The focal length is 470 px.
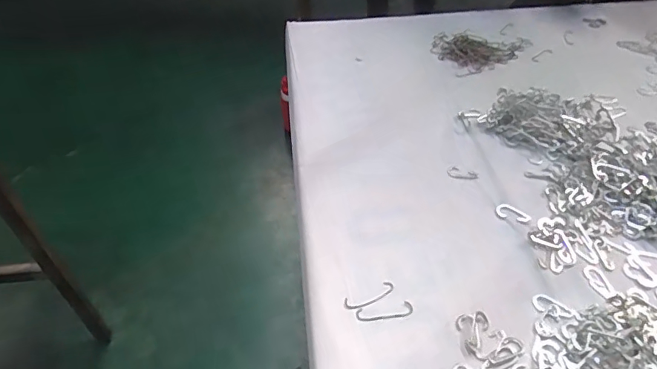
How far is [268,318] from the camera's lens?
1317 millimetres

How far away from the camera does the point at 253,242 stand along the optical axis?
5.001ft

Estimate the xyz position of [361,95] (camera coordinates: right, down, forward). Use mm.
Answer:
(50, -136, 718)

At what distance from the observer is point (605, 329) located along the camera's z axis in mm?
426

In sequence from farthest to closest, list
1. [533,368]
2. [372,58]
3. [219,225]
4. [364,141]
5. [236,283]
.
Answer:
[219,225], [236,283], [372,58], [364,141], [533,368]

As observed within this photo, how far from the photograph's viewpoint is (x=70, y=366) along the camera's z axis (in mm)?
1271

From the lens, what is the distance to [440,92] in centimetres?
72.3

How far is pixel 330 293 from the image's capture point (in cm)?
46.0

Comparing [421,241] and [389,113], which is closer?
[421,241]

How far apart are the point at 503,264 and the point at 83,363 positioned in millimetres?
1223

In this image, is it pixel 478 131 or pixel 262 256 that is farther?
pixel 262 256

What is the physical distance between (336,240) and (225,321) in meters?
0.92

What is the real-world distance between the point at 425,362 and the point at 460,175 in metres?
0.25

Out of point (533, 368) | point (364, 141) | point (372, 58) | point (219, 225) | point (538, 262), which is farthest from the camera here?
point (219, 225)

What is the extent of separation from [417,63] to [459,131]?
187 millimetres

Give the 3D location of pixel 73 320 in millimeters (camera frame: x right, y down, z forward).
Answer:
(-780, 417, 1441)

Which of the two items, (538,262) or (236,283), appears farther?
(236,283)

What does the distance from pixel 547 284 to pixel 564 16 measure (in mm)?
643

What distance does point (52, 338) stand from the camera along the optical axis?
1375mm

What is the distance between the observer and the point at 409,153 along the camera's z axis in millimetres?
622

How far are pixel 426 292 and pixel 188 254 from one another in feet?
3.98

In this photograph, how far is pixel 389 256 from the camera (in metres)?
0.50

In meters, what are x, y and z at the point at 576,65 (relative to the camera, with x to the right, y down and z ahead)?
(0.407, -0.196, 0.773)
